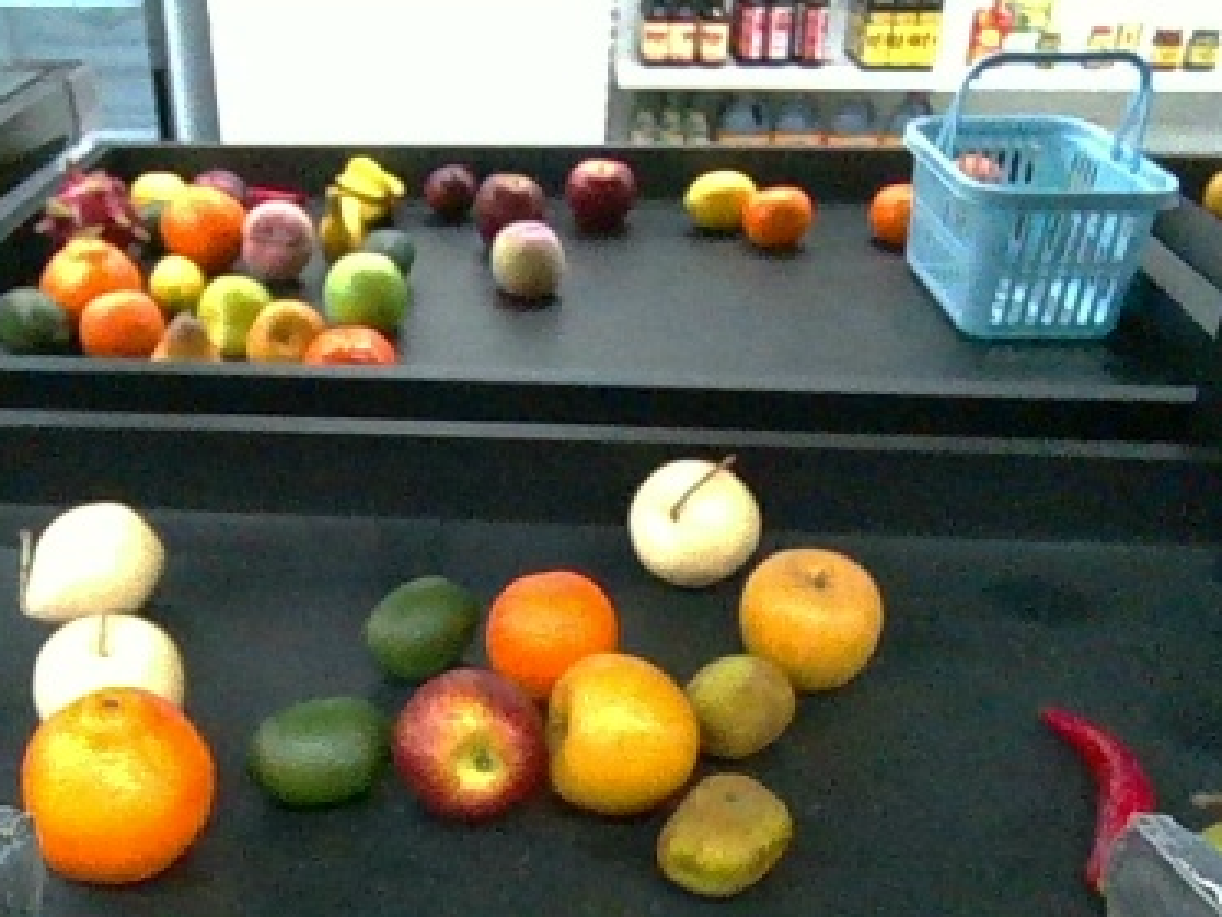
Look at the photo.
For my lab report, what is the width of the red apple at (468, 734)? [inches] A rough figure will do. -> 3 in
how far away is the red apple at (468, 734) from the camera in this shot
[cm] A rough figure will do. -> 69 cm
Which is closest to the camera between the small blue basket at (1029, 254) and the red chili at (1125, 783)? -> the red chili
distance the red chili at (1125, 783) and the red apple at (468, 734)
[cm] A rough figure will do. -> 36 cm
